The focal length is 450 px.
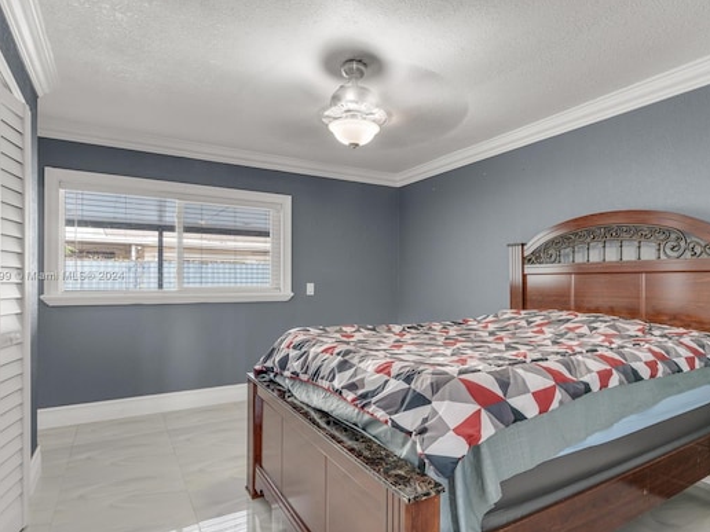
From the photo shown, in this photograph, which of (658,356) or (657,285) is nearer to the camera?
(658,356)

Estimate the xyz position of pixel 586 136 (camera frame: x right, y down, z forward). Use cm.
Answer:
(166, -92, 313)

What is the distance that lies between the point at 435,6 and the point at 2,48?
1.81 m

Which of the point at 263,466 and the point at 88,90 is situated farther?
the point at 88,90

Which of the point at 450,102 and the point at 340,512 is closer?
the point at 340,512

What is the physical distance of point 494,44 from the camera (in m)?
2.29

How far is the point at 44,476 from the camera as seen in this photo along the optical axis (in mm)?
2745

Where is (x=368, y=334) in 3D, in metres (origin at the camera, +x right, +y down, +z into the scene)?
(0.08, 0.37, 2.42)

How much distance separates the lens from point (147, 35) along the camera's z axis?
233 centimetres

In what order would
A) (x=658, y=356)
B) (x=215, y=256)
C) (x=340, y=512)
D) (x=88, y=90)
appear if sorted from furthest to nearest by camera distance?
(x=215, y=256)
(x=88, y=90)
(x=658, y=356)
(x=340, y=512)

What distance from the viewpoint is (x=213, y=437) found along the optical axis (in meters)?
3.35

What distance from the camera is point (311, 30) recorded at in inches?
86.6

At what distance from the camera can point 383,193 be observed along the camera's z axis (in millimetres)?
5124

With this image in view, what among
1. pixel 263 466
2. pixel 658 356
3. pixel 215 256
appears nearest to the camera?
pixel 658 356

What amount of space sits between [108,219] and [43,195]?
448mm

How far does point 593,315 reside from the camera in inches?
105

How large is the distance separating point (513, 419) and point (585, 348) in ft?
2.68

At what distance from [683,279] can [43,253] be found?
439 cm

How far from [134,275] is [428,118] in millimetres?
2750

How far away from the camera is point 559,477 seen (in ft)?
4.85

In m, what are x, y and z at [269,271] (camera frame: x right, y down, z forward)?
(-0.84, 0.06, 4.53)

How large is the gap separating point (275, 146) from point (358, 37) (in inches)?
79.5

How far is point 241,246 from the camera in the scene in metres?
4.42
